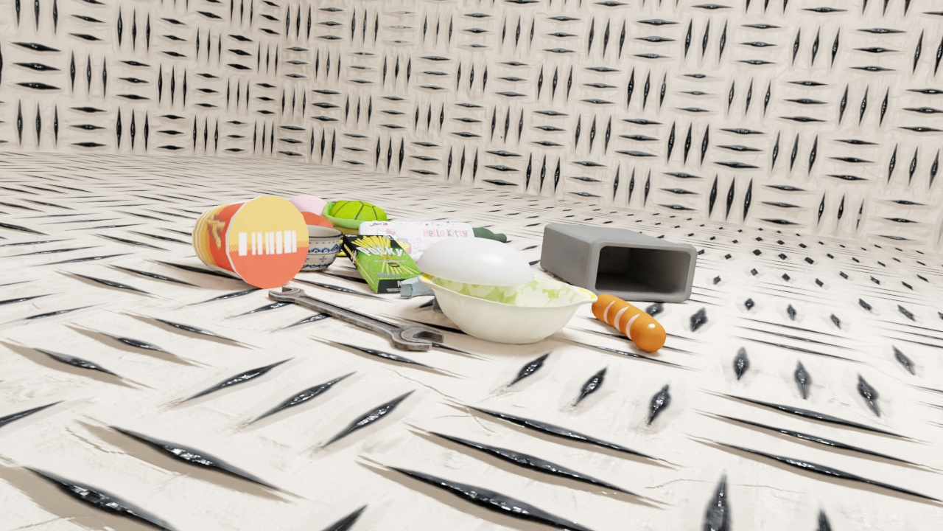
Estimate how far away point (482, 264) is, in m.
0.83
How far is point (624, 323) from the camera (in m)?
0.85
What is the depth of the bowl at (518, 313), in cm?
82.8
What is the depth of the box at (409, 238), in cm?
114.1
